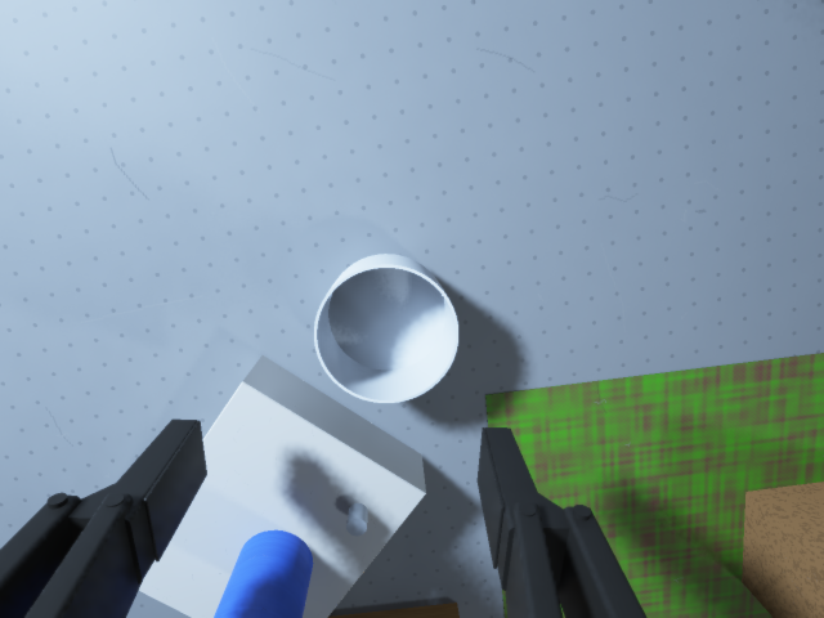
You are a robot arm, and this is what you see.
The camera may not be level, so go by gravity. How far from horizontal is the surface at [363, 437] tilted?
90°
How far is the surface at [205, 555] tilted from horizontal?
0°
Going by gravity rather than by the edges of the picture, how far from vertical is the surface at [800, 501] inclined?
0°
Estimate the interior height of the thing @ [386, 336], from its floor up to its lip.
3.4 cm
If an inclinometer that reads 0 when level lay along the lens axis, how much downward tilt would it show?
76°
